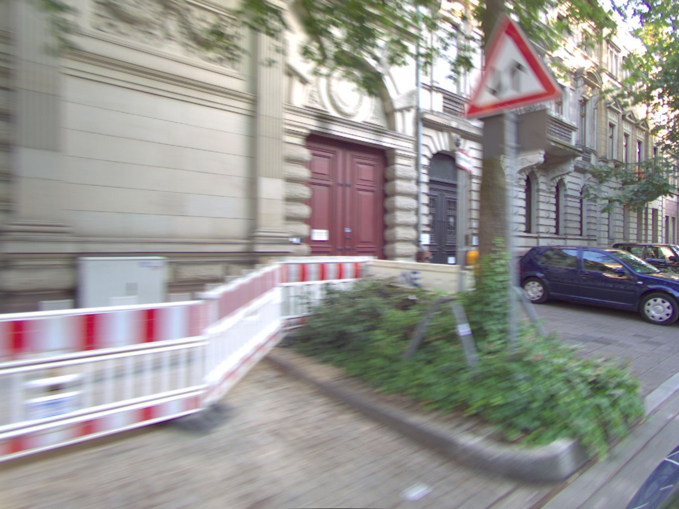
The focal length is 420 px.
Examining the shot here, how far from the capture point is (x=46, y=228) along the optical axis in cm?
604

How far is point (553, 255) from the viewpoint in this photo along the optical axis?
10.6 metres

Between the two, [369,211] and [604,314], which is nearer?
[604,314]

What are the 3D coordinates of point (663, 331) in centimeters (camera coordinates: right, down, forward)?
(583, 132, 759)

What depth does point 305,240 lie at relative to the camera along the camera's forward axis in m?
9.66

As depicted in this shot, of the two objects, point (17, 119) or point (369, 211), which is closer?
point (17, 119)

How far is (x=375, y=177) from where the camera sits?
36.4ft

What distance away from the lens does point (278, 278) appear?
541 centimetres

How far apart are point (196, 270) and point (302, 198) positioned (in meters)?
2.78

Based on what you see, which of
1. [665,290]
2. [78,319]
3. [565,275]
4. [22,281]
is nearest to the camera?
[22,281]

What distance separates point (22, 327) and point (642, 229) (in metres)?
29.1

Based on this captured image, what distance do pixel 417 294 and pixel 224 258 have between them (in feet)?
13.0

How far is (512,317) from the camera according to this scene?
27.0 ft

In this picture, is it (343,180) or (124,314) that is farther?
(343,180)

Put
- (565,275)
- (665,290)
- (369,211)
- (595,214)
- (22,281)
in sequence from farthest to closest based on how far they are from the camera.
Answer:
(595,214) > (369,211) > (565,275) > (665,290) > (22,281)

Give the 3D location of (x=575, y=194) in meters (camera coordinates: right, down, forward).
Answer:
(10.18, -2.48, 18.17)

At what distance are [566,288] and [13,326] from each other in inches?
409

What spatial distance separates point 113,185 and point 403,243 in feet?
22.8

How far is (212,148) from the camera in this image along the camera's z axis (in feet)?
25.9

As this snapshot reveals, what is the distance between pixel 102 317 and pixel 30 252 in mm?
1296

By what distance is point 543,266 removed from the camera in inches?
398

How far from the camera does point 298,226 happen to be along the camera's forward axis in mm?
8999

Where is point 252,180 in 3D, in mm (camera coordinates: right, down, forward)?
(-1735, -1436, 8426)
